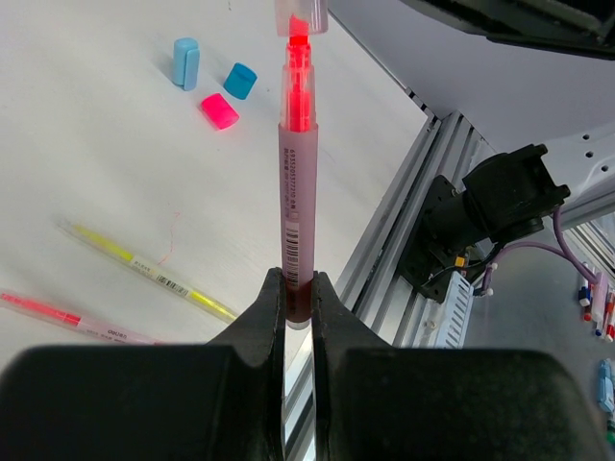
**how much farther is the yellow pen near [145, 272] compared to the pink pen near [67, 318]**
3.6cm.

**I'd like the distance from the camera to the blue cap near [238, 79].**
38.2cm.

**The spot at pixel [327, 87] and the red-pink pen near [296, 192]: which is further from the camera?**
The spot at pixel [327, 87].

**I want to know how far the pink cap near [219, 109] is from the spot at pixel [446, 233].**
29.1cm.

**closer one? the light-blue cap near [184, 62] / the spot at pixel [198, 22]**
The light-blue cap near [184, 62].

**Depth comparison between the pink cap near [219, 109] and the spot at pixel [45, 170]: which is farther?**
The pink cap near [219, 109].

